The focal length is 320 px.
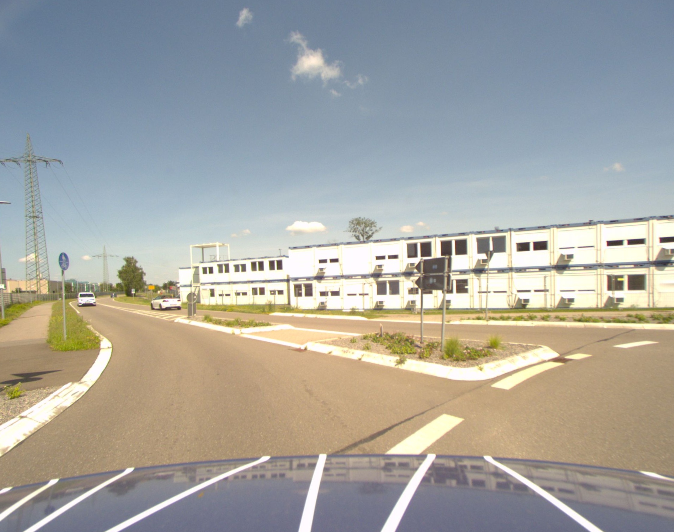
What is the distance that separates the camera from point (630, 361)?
6.77 meters

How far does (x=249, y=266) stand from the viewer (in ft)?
124

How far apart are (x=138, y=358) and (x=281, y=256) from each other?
28.5m

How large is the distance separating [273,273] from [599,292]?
28.5 meters

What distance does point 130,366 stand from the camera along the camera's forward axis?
23.6 feet

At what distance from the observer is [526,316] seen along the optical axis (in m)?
15.8

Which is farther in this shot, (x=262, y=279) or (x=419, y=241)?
(x=262, y=279)

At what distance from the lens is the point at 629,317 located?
14531 millimetres

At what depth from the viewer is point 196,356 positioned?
8169 millimetres

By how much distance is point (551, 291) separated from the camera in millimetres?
21848

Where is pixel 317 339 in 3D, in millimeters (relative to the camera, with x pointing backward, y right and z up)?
(-10437, -689, -2460)

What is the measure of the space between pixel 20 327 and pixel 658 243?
37.7 m

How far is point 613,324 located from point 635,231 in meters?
11.8

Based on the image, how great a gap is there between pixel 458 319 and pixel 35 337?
18812 mm

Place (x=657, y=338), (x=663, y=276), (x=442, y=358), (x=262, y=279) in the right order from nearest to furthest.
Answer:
(x=442, y=358) < (x=657, y=338) < (x=663, y=276) < (x=262, y=279)

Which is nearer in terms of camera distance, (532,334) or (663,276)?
(532,334)

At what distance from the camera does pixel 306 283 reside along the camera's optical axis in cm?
2775

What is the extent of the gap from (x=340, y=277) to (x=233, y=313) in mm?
9009

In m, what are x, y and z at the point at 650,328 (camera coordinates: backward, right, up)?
(-10.75, 10.12, -2.08)

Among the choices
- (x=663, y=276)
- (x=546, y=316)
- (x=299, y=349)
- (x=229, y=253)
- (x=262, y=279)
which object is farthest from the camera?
(x=229, y=253)

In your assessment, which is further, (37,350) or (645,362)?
(37,350)

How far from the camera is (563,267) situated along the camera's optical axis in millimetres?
21675

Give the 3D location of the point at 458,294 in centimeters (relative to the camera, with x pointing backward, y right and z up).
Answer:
(-2374, 879, -217)
